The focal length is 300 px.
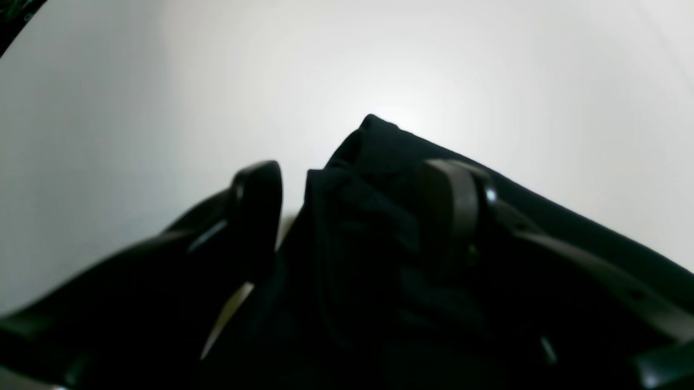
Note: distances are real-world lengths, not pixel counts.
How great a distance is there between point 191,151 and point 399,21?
0.555 feet

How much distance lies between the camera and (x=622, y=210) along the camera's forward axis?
19.4 cm

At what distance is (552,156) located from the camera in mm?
199

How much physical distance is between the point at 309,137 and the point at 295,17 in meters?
0.093

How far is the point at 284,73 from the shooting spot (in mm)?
192

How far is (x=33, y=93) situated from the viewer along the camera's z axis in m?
0.170

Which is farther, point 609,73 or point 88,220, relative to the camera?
point 609,73

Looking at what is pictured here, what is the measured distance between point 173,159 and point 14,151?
86 millimetres

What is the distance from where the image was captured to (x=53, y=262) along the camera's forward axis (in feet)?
0.488

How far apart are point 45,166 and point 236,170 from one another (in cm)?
10.3

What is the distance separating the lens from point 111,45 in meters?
0.184

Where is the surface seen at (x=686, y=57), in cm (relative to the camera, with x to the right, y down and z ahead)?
(28.2, -11.9, 24.1)

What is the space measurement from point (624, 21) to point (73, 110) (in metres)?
0.411

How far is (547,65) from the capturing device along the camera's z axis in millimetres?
220

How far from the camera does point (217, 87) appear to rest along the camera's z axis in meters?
0.185

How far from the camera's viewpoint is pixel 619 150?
0.207m

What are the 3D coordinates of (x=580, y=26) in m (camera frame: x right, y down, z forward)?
(0.184, -0.139, 0.235)

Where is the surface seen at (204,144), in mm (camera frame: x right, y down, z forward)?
(-88, -32, 174)

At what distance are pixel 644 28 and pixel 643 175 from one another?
140mm

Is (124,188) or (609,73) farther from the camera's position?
(609,73)
